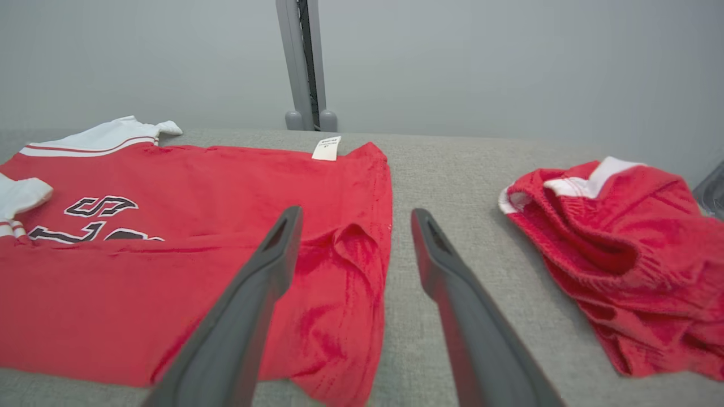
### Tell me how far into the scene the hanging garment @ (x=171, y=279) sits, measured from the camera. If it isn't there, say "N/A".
N/A

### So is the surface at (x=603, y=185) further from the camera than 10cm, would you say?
yes

